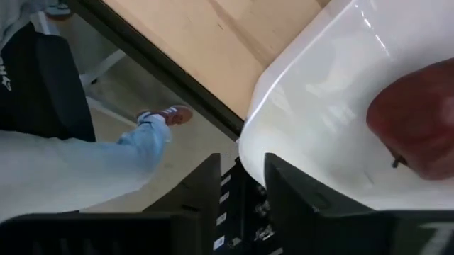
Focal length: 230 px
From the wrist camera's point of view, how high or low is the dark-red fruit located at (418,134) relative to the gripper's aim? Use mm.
up by 2 mm

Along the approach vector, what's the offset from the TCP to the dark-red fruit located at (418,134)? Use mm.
37 mm

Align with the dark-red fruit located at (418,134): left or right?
right

